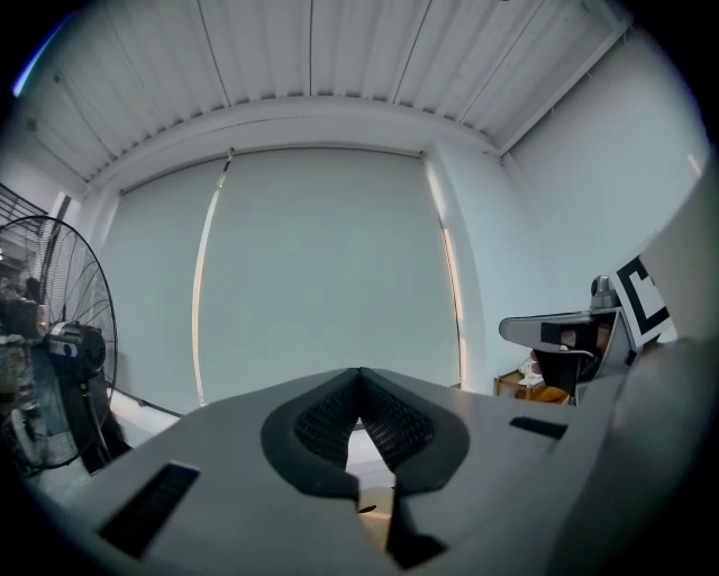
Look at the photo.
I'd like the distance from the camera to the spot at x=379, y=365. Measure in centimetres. 112.2
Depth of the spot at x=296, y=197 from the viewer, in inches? 49.1
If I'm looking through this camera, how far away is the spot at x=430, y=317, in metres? 1.248
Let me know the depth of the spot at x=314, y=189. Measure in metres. 1.287
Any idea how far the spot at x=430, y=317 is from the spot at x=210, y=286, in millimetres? 1688
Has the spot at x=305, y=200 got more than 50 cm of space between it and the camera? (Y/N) Y.
